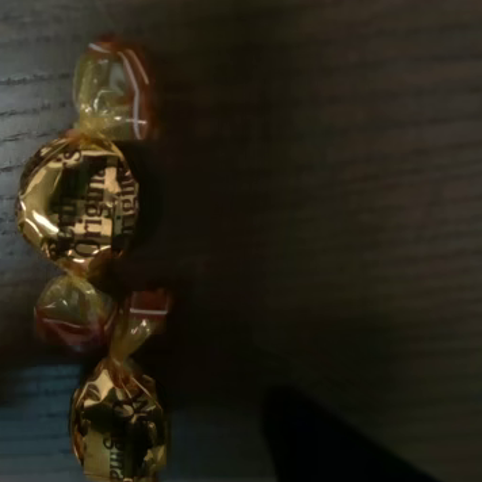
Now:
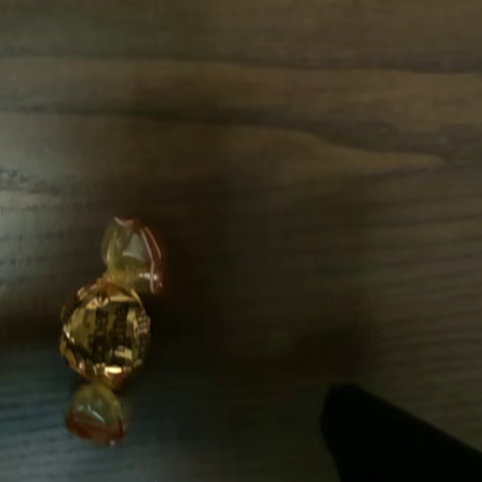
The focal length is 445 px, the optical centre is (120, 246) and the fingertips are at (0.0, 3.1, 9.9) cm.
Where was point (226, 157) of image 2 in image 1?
out of view
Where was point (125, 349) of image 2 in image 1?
[102, 221]
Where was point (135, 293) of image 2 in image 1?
[115, 146]
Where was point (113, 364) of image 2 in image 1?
[86, 243]
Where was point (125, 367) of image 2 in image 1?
[103, 246]
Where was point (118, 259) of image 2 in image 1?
[93, 100]
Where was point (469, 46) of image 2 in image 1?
out of view
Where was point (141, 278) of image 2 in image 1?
[123, 123]
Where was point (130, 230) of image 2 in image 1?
[109, 58]
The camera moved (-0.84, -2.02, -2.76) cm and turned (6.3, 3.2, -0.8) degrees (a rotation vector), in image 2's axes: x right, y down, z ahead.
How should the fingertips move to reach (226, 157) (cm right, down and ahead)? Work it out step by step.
In image 1: out of view, so can't triangulate
Depth ≈ 11.7 cm
Right of the camera = (x − centre x) × depth ÷ focal length = (226 − 120) × 11.7 ÷ 445 = 2.8 cm
Down from the camera = (y − centre y) × depth ÷ focal length = (157 − 246) × 11.7 ÷ 445 = -2.3 cm
From the fingertips = (right, down, depth) − fingertips = (2.8, -2.3, 11.7) − (0.0, 3.1, 9.9) = (2.8, -5.4, 1.8) cm
Between the fingers? no
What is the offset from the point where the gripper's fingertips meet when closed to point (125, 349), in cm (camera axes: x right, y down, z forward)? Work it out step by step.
In image 1: (102, 221)
Lens distortion: small
Without the rotation = (102, 221) rotated by (-6.3, -3.2, 0.8) degrees = (77, 270)
Shift in y = 270 − 349 = -79 px
Pixels from centre = 270 − 246 = 24 px
Depth = (focal length × move down − pixels from centre × move ahead) ÷ shift = (445 × (-2.02) − 24 × (-2.76)) ÷ (-79) = (-898.9 − (-66.24)) ÷ (-79) = -832.66 ÷ (-79) = 10.5 cm
Right of the camera = (x − centre x) × depth ÷ focal length = (125 − 120) × 10.5 ÷ 445 = 0.1 cm
Down from the camera = (y − centre y) × depth ÷ focal length = (349 − 246) × 10.5 ÷ 445 = 2.4 cm
From the fingertips = (right, down, depth) − fingertips = (0.1, 2.4, 10.5) − (0.0, 3.1, 9.9) = (0.1, -0.7, 0.6) cm
Between the fingers? maybe
